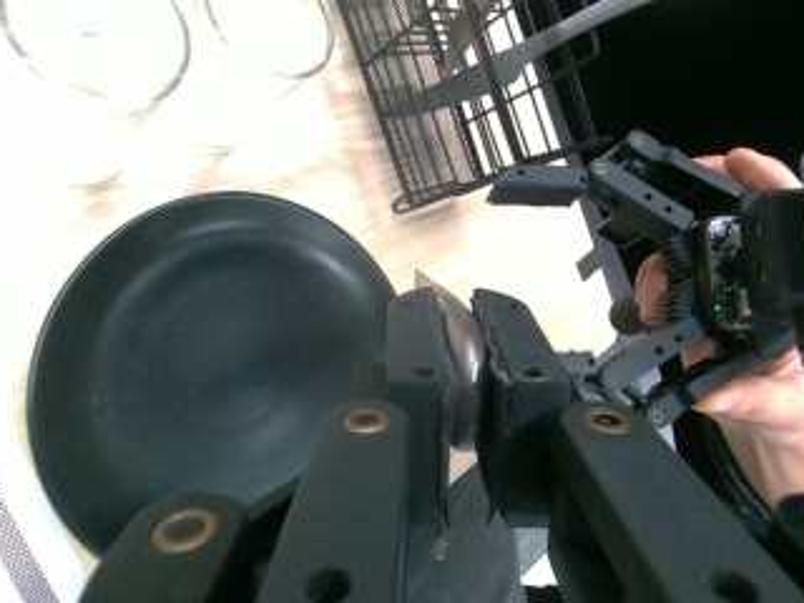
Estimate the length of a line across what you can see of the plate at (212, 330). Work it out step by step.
Physical size ≈ 19.8 cm
Edge pixels: (73, 532), (303, 208)
Apparent size = √((303 − 73)² + (532 − 208)²) = 397 px
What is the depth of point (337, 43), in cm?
39.7
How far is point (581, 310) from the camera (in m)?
0.55
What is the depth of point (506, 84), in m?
0.34
